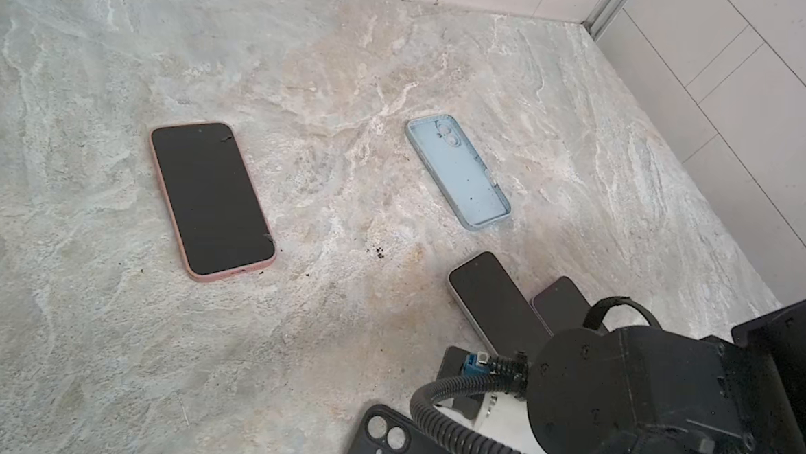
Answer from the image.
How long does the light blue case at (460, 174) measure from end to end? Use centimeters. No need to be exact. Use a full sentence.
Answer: In the real world, the longest dimension of the light blue case at (460, 174) is about 15 centimeters.
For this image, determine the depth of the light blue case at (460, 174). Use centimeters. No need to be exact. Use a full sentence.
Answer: The range from the camera to the light blue case at (460, 174) is 54 centimeters.
